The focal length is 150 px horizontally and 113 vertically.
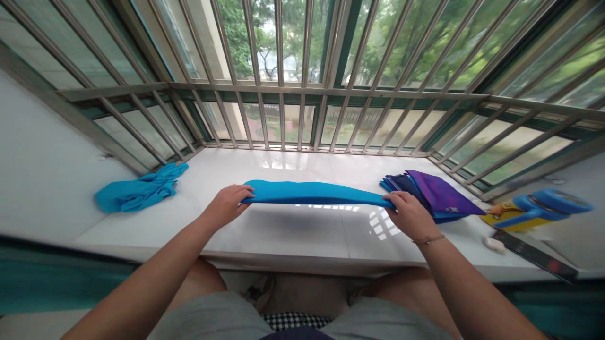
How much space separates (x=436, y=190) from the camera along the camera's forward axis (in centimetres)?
53.9

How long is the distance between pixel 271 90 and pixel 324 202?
2.082ft

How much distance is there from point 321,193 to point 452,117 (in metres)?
0.926

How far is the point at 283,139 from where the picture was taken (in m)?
0.871

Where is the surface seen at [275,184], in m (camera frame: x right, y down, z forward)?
(-0.080, 0.089, 0.507)

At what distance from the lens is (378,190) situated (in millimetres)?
958

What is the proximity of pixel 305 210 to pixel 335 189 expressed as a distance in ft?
0.556

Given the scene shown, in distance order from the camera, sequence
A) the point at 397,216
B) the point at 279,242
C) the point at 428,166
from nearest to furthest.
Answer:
the point at 397,216 → the point at 279,242 → the point at 428,166

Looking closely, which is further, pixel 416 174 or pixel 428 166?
pixel 428 166

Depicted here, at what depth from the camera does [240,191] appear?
0.384 m

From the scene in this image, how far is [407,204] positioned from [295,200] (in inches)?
11.39

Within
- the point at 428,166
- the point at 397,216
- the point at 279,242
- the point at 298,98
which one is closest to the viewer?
the point at 397,216

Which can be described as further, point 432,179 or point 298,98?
point 298,98

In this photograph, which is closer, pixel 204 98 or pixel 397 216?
pixel 397 216

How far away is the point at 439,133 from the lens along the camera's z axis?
83.9 centimetres

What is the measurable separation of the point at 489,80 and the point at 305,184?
1002mm

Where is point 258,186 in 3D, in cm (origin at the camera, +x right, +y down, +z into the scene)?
(-13.2, 9.2, 48.8)

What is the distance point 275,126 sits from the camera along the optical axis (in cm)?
556.9

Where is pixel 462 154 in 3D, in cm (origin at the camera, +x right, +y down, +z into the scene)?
(88.1, -7.6, 78.5)

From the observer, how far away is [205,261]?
1.674 feet

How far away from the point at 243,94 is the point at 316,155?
0.603 m

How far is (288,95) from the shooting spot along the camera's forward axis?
0.705 m

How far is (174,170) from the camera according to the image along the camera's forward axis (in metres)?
0.669
